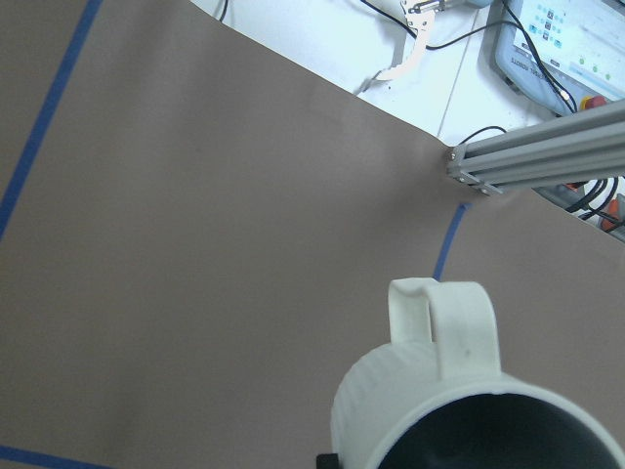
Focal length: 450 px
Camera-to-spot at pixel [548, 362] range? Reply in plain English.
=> The z-distance from the camera to the spot at pixel [548, 362] is 550 millimetres.
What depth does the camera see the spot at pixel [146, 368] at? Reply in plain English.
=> In camera coordinates, the spot at pixel [146, 368] has a depth of 391 millimetres.
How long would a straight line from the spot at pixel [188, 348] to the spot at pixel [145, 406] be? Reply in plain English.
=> The distance separating the spot at pixel [188, 348] and the spot at pixel [145, 406] is roughly 60 millimetres.
